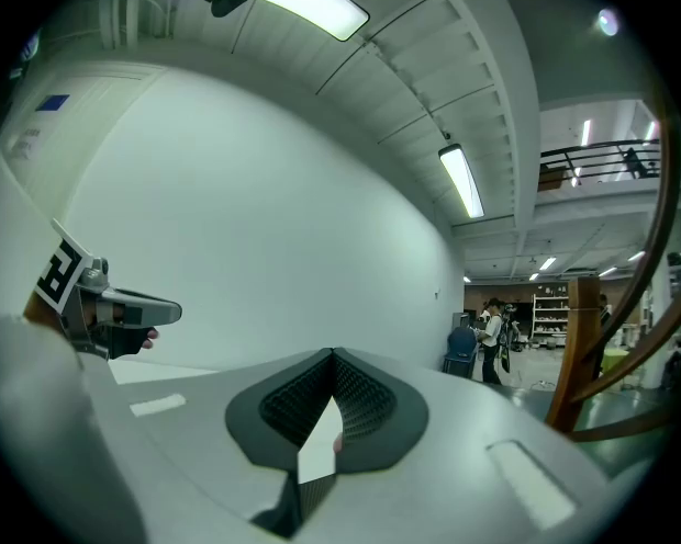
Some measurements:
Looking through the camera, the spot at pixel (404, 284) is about 138.1cm away.
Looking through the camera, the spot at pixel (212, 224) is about 54.6cm away.
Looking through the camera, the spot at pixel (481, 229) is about 210.5cm away.
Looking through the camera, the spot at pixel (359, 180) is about 110.2cm away.
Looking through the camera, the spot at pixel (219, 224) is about 56.3cm away.
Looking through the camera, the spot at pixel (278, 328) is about 69.6cm away.
